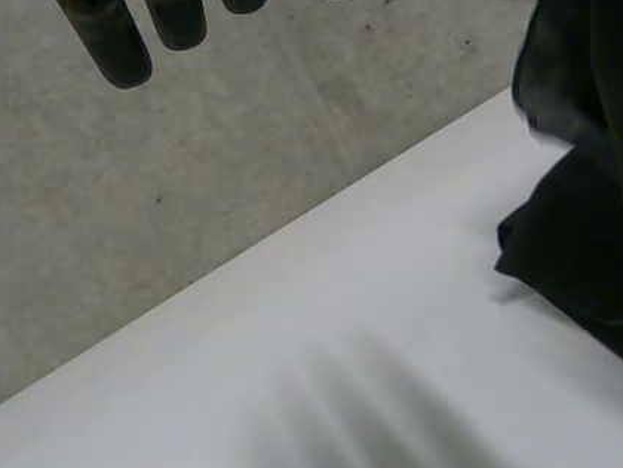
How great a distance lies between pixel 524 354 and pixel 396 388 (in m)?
0.07

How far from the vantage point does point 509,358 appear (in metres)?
0.28

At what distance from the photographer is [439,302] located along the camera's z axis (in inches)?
14.03

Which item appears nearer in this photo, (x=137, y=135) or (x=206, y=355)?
(x=206, y=355)

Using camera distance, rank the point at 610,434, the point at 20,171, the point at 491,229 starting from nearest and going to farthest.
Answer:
the point at 610,434 < the point at 491,229 < the point at 20,171

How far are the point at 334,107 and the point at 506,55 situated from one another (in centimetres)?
24.5

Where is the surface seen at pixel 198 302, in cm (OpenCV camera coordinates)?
(-11.3, 6.9, 60.0)

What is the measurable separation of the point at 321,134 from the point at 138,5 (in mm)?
239

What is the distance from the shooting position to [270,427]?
33.0 centimetres

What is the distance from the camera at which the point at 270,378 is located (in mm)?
380

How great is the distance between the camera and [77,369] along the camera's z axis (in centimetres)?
61.2

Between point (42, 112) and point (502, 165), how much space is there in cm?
45.7

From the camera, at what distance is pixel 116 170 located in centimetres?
63.5

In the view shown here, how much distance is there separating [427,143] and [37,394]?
505mm

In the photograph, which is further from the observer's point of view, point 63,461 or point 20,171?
point 20,171

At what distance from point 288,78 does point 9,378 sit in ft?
1.45

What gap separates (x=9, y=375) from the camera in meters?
0.64

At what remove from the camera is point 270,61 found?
0.66 m

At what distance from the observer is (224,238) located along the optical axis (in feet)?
2.23

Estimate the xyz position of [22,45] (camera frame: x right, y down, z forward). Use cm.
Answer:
(-28.5, -18.7, 59.0)

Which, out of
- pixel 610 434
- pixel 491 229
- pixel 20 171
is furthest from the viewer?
pixel 20 171

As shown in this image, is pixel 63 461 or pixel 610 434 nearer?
pixel 610 434

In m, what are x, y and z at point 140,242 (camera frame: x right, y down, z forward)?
(-0.187, 0.009, 0.655)
